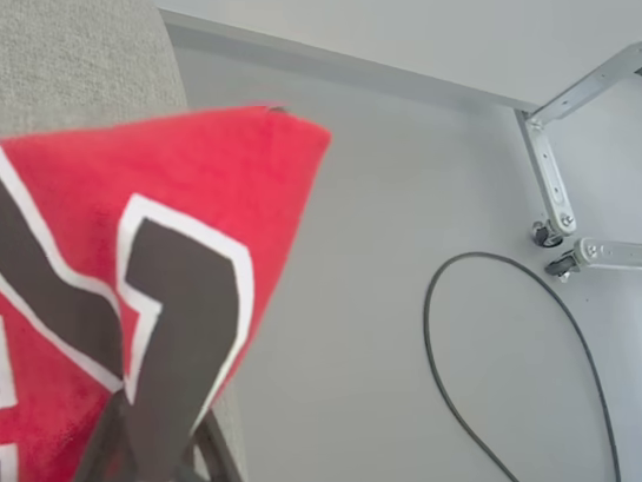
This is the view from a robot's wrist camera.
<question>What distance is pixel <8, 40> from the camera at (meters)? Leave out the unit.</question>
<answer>0.256</answer>
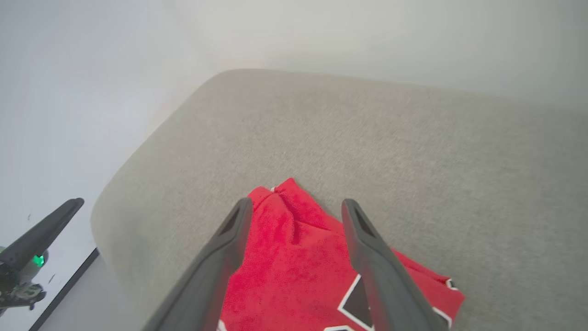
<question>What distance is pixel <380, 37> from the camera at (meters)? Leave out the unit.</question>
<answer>0.486</answer>
